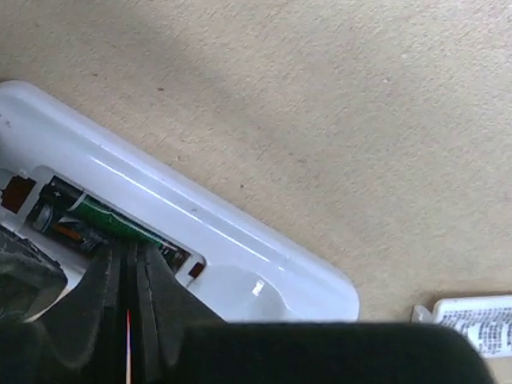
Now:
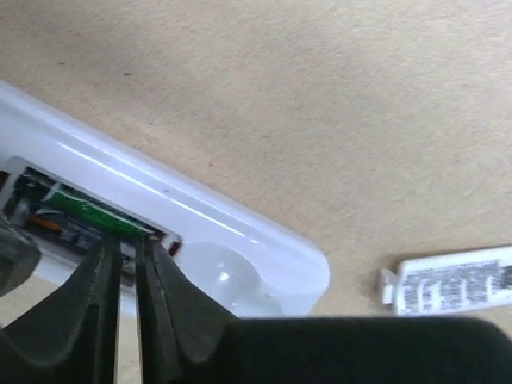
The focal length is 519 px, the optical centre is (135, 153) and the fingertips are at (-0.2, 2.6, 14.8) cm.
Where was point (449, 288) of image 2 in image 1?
[489, 331]
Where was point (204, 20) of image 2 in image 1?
[244, 38]
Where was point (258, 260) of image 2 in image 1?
[284, 287]
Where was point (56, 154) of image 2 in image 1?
[85, 166]
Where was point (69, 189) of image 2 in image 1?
[95, 201]
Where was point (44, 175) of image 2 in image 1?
[71, 186]
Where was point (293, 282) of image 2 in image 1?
[318, 312]
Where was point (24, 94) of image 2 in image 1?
[57, 102]
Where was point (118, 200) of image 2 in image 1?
[144, 217]
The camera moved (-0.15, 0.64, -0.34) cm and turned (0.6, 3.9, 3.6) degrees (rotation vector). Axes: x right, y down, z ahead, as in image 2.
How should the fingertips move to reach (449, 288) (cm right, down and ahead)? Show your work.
Same point in image 1: (489, 331)
Lens distortion: small
Corrected for the turn = (489, 331) rotated by (-0.6, -3.9, -3.6) degrees = (451, 309)
Shift in y = 309 - 288 = 21 px
Pixels from centre = 309 - 153 = 156 px
Depth = (focal length * move down - pixels from centre * move ahead) / shift = (519 * 0.64 - 156 * (-0.34)) / 21 = (332.16 - (-53.04)) / 21 = 385.2 / 21 = 18.3 cm
Right of the camera = (x - centre x) * depth / focal length = (449 - 135) * 18.3 / 519 = 11.1 cm
Down from the camera = (y - centre y) * depth / focal length = (288 - 153) * 18.3 / 519 = 4.8 cm
Offset = (right, down, depth) - fingertips = (11.1, 4.8, 18.3) - (-0.2, 2.6, 14.8) = (11.3, 2.2, 3.5) cm
Between the fingers? no
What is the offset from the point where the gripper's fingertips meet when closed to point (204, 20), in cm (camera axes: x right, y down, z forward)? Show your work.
Same point in image 1: (244, 38)
Lens distortion: small
Corrected for the turn = (244, 38) rotated by (-0.6, -3.9, -3.6) degrees = (200, 40)
Shift in y = 40 - 20 = 20 px
Pixels from centre = 40 - 153 = -113 px
Depth = (focal length * move down - pixels from centre * move ahead) / shift = (519 * 0.64 - (-113) * (-0.34)) / 20 = (332.16 - 38.42) / 20 = 293.74 / 20 = 14.7 cm
Right of the camera = (x - centre x) * depth / focal length = (204 - 135) * 14.7 / 519 = 2.0 cm
Down from the camera = (y - centre y) * depth / focal length = (20 - 153) * 14.7 / 519 = -3.8 cm
Offset = (right, down, depth) - fingertips = (2.0, -3.8, 14.7) - (-0.2, 2.6, 14.8) = (2.2, -6.4, -0.1) cm
Between the fingers? no
